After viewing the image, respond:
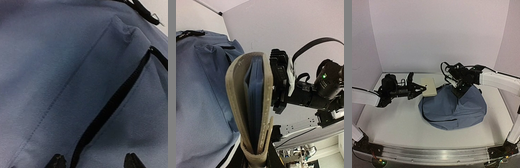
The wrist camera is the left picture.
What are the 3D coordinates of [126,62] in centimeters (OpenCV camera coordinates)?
(3.3, -1.7, 12.5)

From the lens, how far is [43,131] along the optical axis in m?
0.145

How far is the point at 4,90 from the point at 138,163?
0.131 m

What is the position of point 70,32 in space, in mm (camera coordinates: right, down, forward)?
(-13, -50, 152)

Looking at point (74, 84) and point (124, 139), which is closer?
point (124, 139)

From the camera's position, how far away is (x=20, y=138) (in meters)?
0.145

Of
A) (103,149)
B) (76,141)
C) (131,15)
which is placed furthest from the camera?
(131,15)

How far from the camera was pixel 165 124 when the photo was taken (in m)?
0.108

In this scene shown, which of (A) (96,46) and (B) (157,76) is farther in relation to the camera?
(A) (96,46)

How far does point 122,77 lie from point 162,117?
0.044 metres

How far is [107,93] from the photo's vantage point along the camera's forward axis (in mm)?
137

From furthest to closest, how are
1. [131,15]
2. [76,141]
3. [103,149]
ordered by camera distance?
[131,15] > [76,141] > [103,149]

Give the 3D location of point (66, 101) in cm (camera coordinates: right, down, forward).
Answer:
(-1.6, 1.6, 14.6)

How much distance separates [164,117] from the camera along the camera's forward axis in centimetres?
10.9

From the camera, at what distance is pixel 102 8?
0.535ft

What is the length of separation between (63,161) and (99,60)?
9.3 cm

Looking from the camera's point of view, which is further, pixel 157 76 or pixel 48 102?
pixel 48 102

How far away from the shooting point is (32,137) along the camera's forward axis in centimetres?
14.5

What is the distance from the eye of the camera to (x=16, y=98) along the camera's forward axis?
0.478 ft

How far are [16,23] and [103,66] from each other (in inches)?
3.90

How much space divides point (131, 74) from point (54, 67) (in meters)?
0.070

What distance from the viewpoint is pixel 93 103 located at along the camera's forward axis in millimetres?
141

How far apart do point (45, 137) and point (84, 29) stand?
11.0 centimetres
